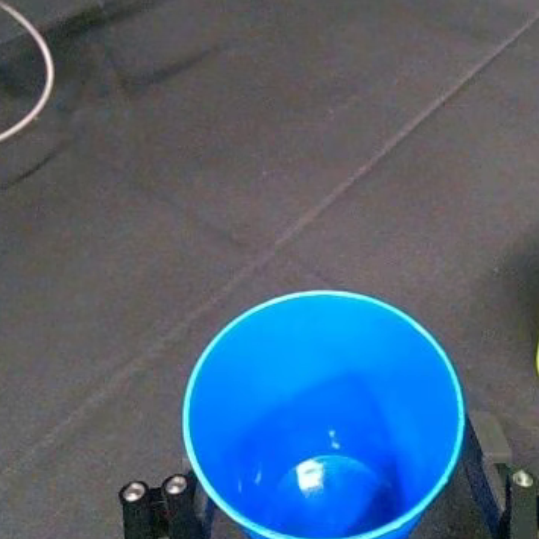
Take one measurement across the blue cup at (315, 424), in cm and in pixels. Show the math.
Actual size ≈ 6.9 cm
Edge pixels: (184, 437), (463, 411)
Apparent size = √((463 − 184)² + (437 − 411)²) = 280 px
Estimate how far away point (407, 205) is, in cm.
29.1
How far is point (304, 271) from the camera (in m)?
0.27
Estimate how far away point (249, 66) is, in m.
0.38
